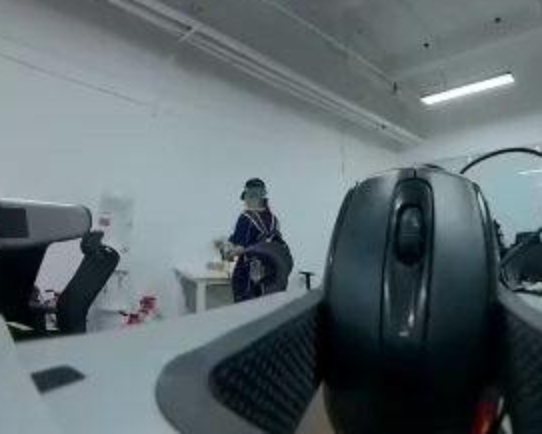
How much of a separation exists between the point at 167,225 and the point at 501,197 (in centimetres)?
387.3

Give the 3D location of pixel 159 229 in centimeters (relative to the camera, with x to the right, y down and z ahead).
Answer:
(-97.7, 11.9, 286.3)

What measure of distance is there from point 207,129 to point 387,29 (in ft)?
8.04

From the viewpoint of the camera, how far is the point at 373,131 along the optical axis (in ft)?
14.62

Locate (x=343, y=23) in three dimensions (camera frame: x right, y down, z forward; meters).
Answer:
(0.711, -2.350, 3.178)

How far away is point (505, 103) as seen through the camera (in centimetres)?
310.8

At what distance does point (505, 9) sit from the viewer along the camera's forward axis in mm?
2088

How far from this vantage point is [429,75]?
11.922 feet

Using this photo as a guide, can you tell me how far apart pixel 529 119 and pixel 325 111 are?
2878 mm

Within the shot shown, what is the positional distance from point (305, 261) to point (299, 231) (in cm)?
36.5

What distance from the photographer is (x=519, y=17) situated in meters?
2.08

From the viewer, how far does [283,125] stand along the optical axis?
3.59 metres

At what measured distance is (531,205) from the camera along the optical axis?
2.84 m

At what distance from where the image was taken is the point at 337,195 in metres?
4.04

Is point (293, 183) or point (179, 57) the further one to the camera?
point (293, 183)

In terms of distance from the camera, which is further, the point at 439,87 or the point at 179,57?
the point at 439,87

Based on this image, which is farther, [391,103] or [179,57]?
[391,103]
